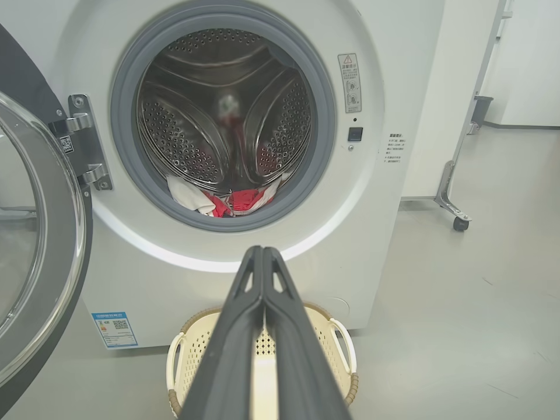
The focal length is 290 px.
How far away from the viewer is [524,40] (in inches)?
97.95

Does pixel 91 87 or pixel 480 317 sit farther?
pixel 480 317

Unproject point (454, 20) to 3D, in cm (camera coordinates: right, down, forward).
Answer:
(53.7, -58.2, 91.3)

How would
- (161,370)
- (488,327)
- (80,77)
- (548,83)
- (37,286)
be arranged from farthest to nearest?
(548,83)
(488,327)
(161,370)
(80,77)
(37,286)

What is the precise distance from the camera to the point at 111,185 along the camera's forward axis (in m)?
0.413

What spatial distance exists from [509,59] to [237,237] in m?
3.302

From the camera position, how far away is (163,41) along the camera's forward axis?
1.164ft

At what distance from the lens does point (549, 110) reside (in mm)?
2742

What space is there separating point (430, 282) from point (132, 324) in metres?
0.796

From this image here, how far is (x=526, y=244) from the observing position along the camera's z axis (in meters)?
1.065

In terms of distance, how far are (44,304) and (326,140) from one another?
41.1cm

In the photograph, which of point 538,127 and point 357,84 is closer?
point 357,84

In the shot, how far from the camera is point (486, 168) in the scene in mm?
1865

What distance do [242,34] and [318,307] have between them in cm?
45.2

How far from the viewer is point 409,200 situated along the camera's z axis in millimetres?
1359

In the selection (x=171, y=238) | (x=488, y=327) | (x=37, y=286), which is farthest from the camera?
(x=488, y=327)

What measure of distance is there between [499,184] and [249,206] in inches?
66.56

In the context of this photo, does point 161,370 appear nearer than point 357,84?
No

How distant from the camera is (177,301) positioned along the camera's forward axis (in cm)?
51.0

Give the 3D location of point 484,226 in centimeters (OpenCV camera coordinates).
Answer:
(81.3, 6.7, 117.3)

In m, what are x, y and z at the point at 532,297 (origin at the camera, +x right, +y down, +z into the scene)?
(0.707, 0.245, 0.811)

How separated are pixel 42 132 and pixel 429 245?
1095mm

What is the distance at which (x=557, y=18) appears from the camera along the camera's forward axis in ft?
7.823
